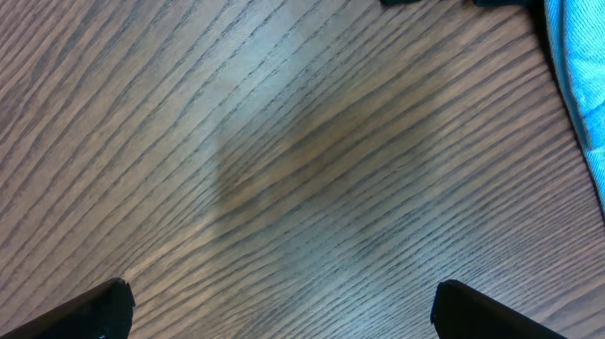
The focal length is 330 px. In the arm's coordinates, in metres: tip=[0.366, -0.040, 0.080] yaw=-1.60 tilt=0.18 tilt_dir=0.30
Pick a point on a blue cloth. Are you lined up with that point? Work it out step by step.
Blue cloth: pixel (581, 70)
Spot straight below the gripper: (292, 200)
Gap right in the picture ~ 0.125 m
Gap up in the picture ~ 0.069 m
Picture right, in the arm's axes = (cos(yaw), sin(yaw)) = (cos(-1.60), sin(-1.60)) = (-0.029, -1.000)
Picture up, in the arm's axes = (-sin(yaw), cos(yaw)) = (1.000, -0.029)
Move = gap right * picture right + gap up * picture up = 0.125 * (-0.029, -1.000) + 0.069 * (1.000, -0.029) = (0.065, -0.127) m
Goal = tip + move = (0.366, -0.040) + (0.065, -0.127) = (0.431, -0.167) m
Distance to move = sqrt(0.065**2 + (-0.127)**2) = 0.143 m
Lined up (within 0.02 m)? 0.143 >= 0.02, so no
